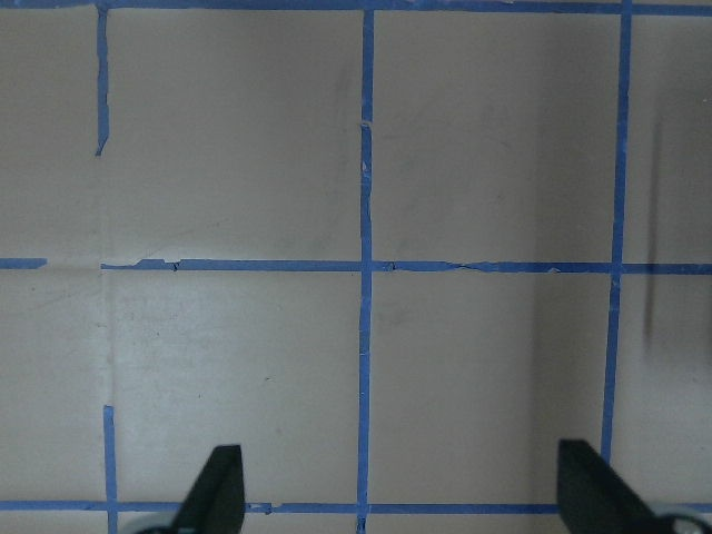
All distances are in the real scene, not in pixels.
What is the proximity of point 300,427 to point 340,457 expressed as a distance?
0.049 metres

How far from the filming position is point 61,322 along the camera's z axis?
492 mm

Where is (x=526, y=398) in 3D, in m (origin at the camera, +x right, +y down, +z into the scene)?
(0.163, 0.127, 0.499)

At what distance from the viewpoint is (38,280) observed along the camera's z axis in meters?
0.488

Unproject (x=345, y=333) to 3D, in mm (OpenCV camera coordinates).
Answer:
(-12, 63, 494)

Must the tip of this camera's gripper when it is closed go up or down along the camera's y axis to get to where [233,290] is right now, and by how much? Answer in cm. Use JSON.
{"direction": "up", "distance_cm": 3.5}

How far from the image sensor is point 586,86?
477 millimetres

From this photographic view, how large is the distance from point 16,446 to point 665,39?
28.65 inches

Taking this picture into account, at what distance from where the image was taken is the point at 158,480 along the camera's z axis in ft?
1.654

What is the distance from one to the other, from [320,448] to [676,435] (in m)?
0.348

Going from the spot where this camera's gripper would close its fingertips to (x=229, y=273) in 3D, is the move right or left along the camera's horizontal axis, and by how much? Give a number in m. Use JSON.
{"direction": "left", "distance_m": 0.133}

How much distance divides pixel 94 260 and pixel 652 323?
53.4cm

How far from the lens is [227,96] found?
476 mm

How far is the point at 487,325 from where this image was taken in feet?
1.620

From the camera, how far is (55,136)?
0.478m

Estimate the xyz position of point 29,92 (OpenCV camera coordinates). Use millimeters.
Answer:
(-303, -161, 474)

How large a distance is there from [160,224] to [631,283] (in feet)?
1.470

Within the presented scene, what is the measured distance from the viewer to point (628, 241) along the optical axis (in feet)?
1.602

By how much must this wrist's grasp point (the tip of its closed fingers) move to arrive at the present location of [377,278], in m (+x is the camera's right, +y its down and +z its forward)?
(0.007, -0.047, 0.330)

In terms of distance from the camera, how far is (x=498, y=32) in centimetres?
47.3

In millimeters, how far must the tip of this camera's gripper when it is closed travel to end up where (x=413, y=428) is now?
358

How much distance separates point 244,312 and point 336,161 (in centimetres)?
16.6
